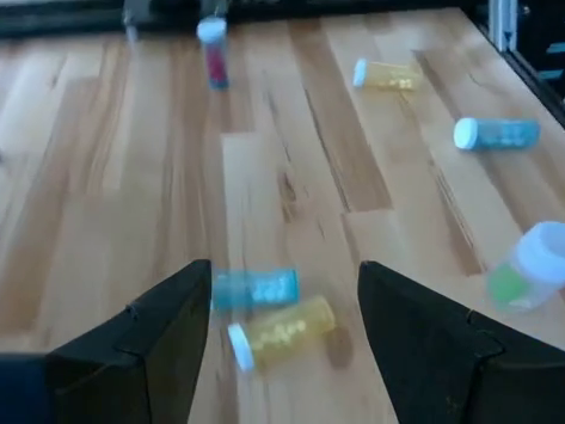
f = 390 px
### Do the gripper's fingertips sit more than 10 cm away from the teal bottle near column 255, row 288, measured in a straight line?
Yes.

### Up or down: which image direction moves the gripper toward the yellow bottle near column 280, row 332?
Down.

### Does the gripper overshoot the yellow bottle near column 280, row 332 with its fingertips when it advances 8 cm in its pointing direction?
No.

